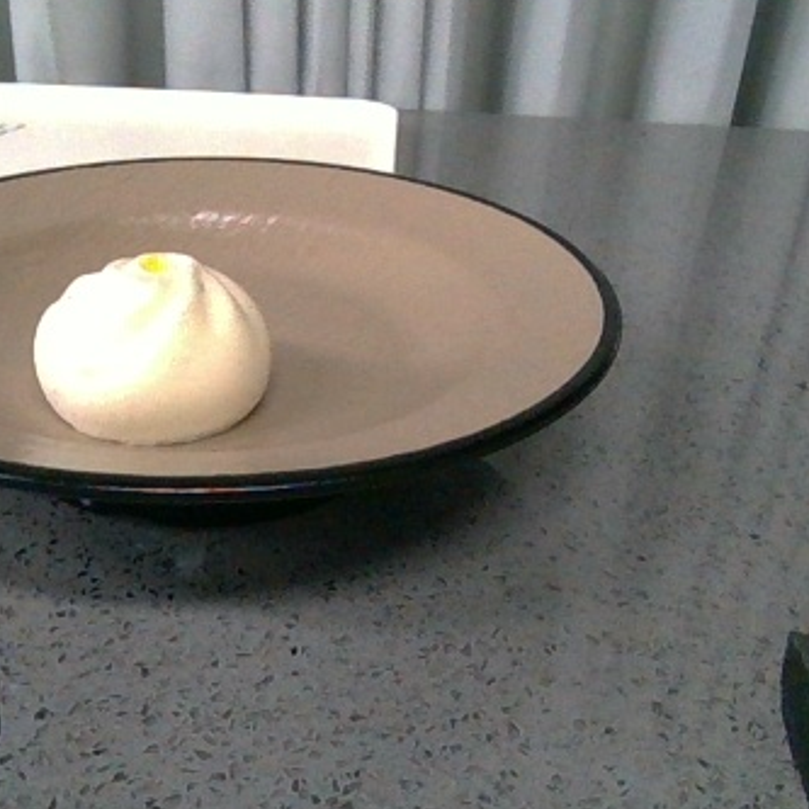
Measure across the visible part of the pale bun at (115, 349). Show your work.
True size ≈ 5.7 cm
Opposite edges: (32, 349), (270, 349)
Size in pixels = 270 - 32 = 238 px
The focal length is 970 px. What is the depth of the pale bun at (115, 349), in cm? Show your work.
Depth = focal length × true size / size in pixels = 970 × 5.7 / 238 = 23.2 cm
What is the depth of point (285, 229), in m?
0.334
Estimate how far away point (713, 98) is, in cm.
66.1
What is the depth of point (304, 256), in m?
0.329
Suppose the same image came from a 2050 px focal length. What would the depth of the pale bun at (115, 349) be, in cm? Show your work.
Depth = focal length × true size / size in pixels = 2050 × 5.7 / 238 = 49.1 cm
